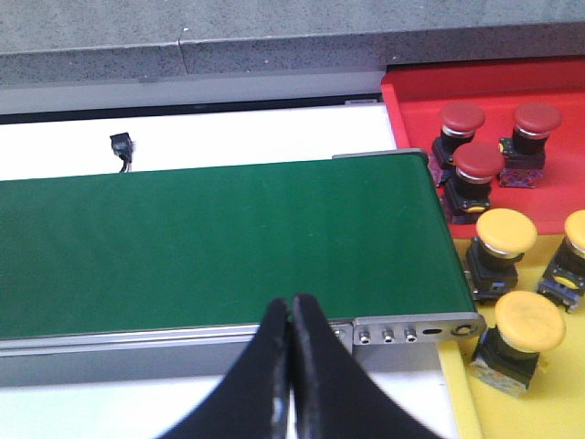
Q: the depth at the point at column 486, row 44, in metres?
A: About 0.473 m.
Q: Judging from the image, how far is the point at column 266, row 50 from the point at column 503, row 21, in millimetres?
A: About 244 mm.
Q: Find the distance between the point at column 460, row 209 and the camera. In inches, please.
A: About 14.7 in.
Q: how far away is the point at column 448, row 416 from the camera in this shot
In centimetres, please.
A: About 30.3 cm.
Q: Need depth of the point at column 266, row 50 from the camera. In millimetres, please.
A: About 481 mm.
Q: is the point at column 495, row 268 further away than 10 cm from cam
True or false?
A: True.
